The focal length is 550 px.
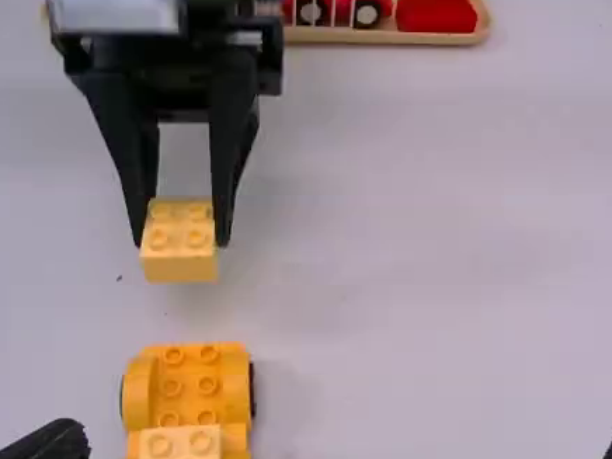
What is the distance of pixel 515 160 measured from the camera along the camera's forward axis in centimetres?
39.2

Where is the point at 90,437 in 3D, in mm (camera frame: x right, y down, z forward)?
(-101, 98, 264)

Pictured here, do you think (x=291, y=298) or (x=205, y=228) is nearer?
(x=205, y=228)

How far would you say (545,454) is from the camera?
0.858ft

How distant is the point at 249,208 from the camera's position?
0.35m

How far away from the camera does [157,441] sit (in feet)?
0.74

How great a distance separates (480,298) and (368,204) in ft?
0.31

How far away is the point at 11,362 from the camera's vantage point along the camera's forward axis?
287mm

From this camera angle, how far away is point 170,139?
390 millimetres

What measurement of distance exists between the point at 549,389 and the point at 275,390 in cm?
14.6

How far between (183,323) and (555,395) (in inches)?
8.01

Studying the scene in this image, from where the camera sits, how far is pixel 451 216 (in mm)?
357

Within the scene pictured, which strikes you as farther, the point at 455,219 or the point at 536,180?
the point at 536,180

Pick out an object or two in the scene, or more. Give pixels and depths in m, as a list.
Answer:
- red block [438, 17]: 0.463 m

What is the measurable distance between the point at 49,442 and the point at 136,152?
18.5 cm

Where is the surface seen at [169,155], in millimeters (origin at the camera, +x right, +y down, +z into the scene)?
(-92, -50, 381)

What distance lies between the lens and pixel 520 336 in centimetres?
30.2

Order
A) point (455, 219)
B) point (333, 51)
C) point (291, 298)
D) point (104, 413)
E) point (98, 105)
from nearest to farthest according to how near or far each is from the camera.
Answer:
point (98, 105) → point (104, 413) → point (291, 298) → point (455, 219) → point (333, 51)
